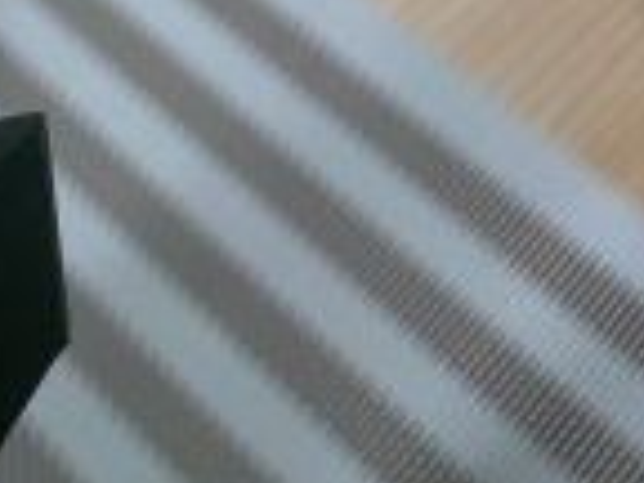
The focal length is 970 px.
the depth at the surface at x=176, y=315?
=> ~7.4 in
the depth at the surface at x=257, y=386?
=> ~7.1 in
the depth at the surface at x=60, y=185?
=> ~7.8 in
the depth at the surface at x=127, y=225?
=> ~7.7 in
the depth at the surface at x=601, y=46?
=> ~7.9 in
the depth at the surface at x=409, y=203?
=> ~7.5 in
